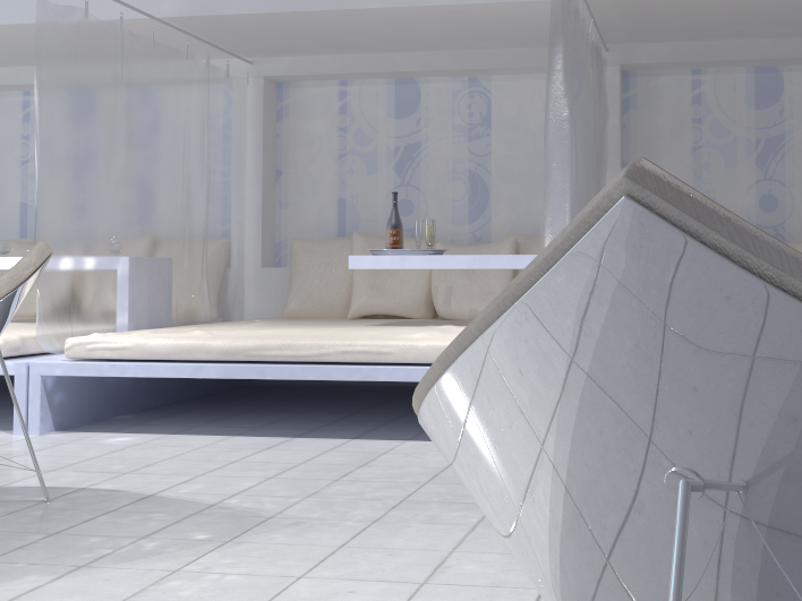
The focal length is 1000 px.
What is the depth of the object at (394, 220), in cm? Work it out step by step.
Opposite edges: (394, 191), (394, 248)
Actual size: about 28.8 cm
Size in the image = 248 - 191 = 57 px
Depth = focal length * actual size / size in the image = 1000 * 28.8 / 57 = 505.3 cm
